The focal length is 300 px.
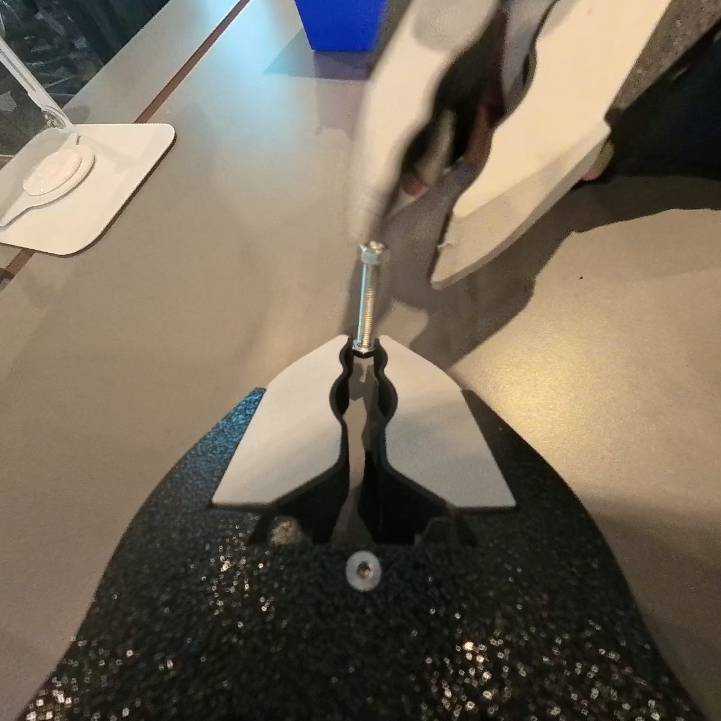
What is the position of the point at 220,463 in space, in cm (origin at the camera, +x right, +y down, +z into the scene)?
(-3.3, 2.4, 7.1)

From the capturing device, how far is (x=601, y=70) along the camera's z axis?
3.04 inches

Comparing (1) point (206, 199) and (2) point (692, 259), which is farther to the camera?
(1) point (206, 199)

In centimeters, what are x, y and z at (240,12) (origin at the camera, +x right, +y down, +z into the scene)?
(-15.5, -45.2, 39.3)

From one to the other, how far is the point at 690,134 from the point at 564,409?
0.508 feet

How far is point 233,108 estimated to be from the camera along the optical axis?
0.987ft

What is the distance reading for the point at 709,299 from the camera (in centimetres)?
14.1

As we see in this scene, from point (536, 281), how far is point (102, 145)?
437mm

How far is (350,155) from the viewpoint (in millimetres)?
236

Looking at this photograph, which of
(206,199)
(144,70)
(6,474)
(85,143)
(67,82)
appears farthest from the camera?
(67,82)

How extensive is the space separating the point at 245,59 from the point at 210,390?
0.389 meters

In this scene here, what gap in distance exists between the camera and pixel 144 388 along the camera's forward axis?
0.619 feet

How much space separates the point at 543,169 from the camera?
0.266 ft

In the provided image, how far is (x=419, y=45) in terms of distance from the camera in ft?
0.316

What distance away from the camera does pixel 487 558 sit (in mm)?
51

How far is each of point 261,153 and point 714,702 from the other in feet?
1.263

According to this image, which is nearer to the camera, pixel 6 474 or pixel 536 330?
pixel 536 330

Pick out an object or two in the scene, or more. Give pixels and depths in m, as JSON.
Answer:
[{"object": "nut", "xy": [372, 255], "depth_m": 0.100}, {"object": "white flat stand", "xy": [86, 187], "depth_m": 0.292}]
